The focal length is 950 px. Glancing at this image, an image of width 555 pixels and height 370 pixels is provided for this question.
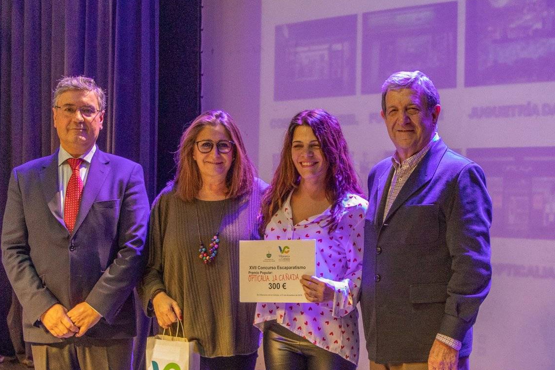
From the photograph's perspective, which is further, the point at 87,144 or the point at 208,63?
the point at 208,63

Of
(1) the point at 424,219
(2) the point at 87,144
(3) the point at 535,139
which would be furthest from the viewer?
(3) the point at 535,139

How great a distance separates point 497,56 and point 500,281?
3.81 ft

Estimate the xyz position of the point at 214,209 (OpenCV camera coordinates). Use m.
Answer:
(-0.20, 0.08, 2.99)

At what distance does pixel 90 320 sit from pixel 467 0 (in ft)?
9.84

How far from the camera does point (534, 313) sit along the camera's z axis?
4.79 metres

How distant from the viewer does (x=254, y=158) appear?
599 centimetres

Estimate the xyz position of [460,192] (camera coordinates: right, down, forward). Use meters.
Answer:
(0.50, 0.02, 2.58)

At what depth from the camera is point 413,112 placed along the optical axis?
268 centimetres

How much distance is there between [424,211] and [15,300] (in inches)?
180

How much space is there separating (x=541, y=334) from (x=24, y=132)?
12.2 feet

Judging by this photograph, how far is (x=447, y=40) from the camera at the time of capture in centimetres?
515

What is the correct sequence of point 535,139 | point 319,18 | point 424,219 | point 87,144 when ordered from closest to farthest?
point 424,219, point 87,144, point 535,139, point 319,18

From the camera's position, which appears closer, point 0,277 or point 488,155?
point 488,155

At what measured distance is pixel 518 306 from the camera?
485cm

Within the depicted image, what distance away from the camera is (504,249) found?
4915 mm

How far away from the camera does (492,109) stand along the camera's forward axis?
4.98 m

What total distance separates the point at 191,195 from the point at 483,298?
100cm

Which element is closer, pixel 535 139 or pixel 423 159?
pixel 423 159

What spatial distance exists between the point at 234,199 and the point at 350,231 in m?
0.40

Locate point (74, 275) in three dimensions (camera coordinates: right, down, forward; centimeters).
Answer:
(-64, 29, 302)

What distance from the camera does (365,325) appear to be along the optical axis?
2771 millimetres

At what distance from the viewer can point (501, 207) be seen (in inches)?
194
